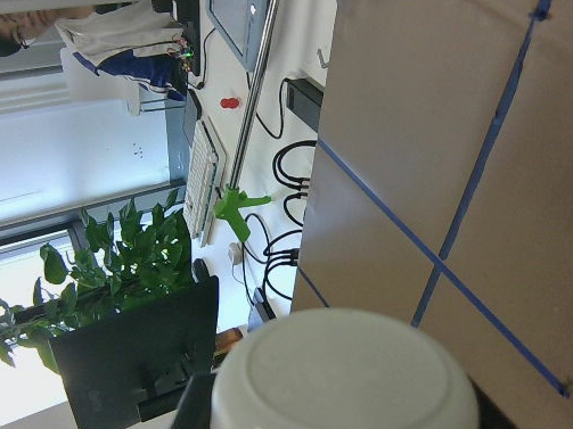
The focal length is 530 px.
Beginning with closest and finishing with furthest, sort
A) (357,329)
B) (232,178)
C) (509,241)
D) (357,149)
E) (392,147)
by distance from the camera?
(357,329)
(509,241)
(392,147)
(357,149)
(232,178)

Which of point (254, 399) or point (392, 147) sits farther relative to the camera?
point (392, 147)

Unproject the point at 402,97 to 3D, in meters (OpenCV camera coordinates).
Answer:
(0.115, -0.116, 0.521)

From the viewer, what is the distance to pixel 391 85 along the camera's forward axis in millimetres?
532

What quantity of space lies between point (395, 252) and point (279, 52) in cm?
42.0

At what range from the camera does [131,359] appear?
105.3cm

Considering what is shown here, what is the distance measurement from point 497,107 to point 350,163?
232 mm

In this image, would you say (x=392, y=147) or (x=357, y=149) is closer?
(x=392, y=147)

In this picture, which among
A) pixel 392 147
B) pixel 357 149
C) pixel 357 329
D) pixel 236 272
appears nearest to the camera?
pixel 357 329

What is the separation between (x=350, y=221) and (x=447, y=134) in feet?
0.707

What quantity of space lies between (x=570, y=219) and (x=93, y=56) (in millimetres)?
1407

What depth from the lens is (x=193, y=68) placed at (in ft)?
4.003

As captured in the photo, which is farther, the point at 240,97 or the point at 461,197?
the point at 240,97

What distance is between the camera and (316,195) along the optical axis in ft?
2.402

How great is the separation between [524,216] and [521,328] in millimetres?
105

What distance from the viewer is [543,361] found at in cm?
45.5

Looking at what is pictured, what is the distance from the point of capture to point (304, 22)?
0.768 meters

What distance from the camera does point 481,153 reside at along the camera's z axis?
45.3 centimetres

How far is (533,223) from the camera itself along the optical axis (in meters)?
0.425

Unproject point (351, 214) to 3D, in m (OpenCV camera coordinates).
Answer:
(0.081, 0.000, 0.664)

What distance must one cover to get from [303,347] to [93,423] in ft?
3.892

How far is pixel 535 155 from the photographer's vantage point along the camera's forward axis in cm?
40.6

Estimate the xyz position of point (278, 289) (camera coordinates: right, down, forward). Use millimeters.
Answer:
(-16, 147, 1041)
